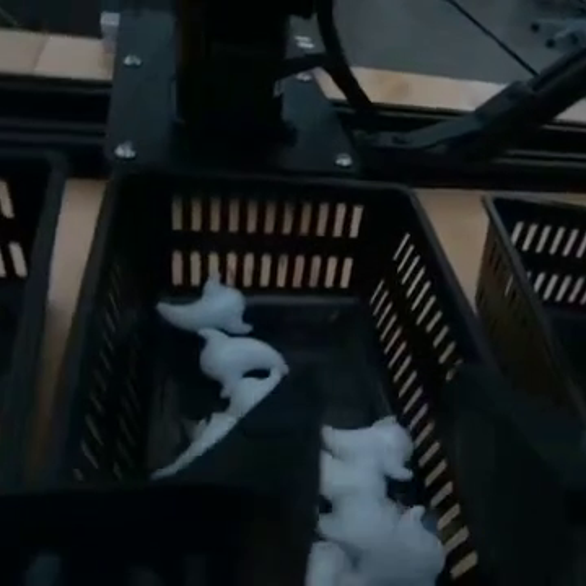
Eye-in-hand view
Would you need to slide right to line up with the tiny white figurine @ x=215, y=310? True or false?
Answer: False.
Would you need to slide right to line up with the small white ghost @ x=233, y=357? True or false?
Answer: False.
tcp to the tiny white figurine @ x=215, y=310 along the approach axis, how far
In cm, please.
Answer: 8.7 cm.
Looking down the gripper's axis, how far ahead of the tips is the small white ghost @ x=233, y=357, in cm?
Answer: 6.9 cm.
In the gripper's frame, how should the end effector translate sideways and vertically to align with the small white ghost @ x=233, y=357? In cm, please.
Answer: Left: 5.5 cm; down: 2.7 cm.
